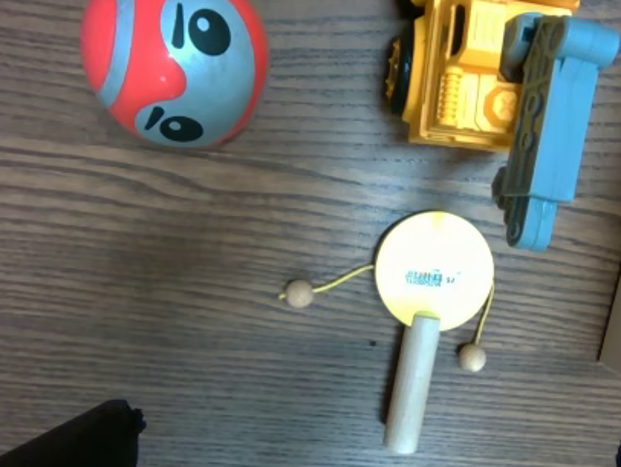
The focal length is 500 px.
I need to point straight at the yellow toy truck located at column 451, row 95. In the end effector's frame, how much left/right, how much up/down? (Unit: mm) right by 22mm / up by 48mm
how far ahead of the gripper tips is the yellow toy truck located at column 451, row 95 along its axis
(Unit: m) approximately 0.088m
